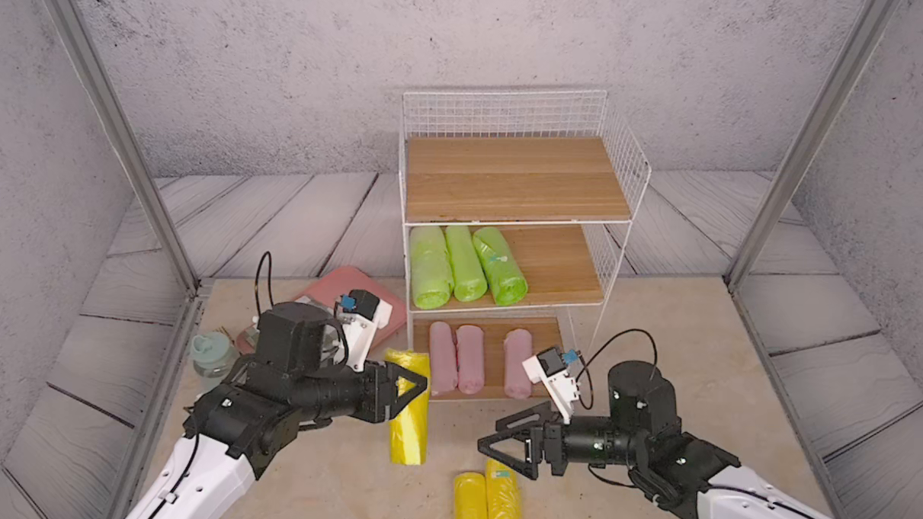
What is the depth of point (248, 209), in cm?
114.5
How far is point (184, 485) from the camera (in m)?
0.47
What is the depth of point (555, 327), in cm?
114.6
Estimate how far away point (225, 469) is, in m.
0.48
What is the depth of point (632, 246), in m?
1.22
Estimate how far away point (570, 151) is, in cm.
85.5
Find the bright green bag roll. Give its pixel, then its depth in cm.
(508, 286), 83.8 cm
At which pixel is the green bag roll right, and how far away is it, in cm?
(469, 283), 83.9 cm
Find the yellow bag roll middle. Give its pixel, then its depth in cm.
(472, 518), 85.6 cm
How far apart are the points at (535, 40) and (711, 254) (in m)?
0.63
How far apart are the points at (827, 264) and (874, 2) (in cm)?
39.7
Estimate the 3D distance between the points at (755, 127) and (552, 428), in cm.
71.9
